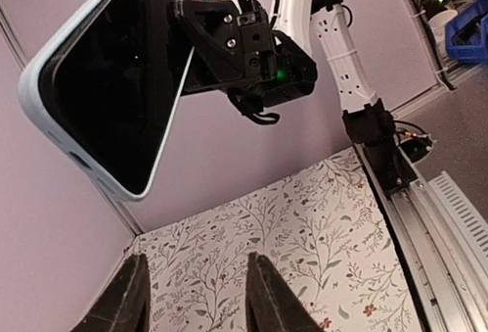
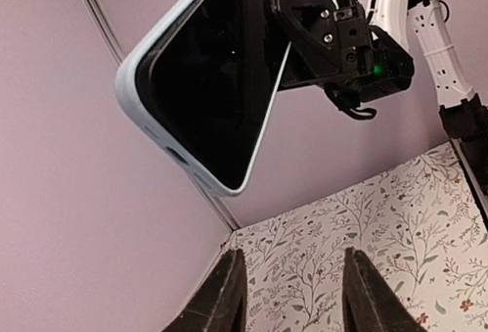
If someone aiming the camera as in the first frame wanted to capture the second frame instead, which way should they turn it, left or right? left
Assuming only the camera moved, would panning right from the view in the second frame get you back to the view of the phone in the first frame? yes
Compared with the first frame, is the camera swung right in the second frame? no
